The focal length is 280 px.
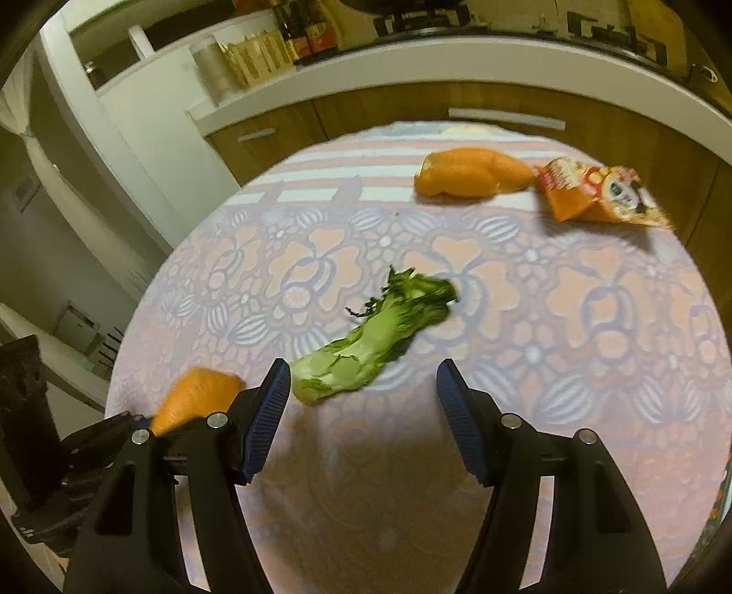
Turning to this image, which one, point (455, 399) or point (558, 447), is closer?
point (558, 447)

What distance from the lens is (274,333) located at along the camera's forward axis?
17.8 cm

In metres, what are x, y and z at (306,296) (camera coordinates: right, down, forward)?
(-0.040, -0.001, 0.186)

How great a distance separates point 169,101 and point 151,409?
686 mm

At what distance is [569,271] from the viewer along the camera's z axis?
0.14 metres

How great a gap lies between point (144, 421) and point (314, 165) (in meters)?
0.29

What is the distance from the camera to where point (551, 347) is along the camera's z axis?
12.1 centimetres

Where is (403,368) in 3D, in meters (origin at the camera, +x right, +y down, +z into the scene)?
(0.019, 0.037, 0.141)

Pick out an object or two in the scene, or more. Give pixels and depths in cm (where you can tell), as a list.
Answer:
- green leafy vegetable scrap [375,338]: 13.5 cm
- white counter [458,59]
- orange snack wrapper [599,191]

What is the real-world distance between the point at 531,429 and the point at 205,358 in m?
0.21

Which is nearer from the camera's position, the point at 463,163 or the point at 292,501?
the point at 292,501

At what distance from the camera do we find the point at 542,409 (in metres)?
0.11

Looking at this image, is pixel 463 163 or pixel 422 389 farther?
pixel 463 163

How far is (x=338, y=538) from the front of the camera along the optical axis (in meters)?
0.10

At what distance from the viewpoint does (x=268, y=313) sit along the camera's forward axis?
0.621 ft

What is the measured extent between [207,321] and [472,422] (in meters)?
0.21

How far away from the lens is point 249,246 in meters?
0.24

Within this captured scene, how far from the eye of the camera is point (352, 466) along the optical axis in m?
0.12
